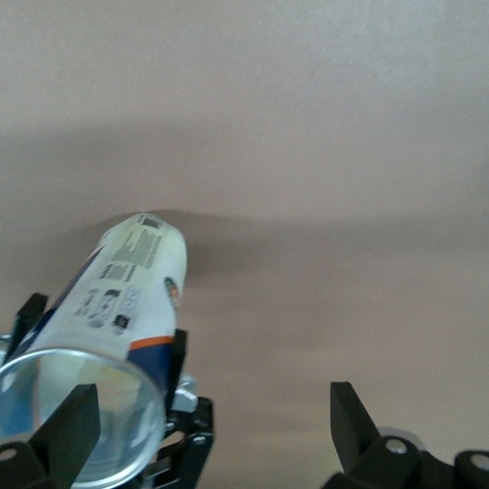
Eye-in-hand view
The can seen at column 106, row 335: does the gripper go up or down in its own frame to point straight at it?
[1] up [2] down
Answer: 1
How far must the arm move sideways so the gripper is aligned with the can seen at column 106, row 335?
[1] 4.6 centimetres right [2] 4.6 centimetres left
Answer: 2
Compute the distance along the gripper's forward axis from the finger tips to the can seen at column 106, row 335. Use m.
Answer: 0.007 metres.
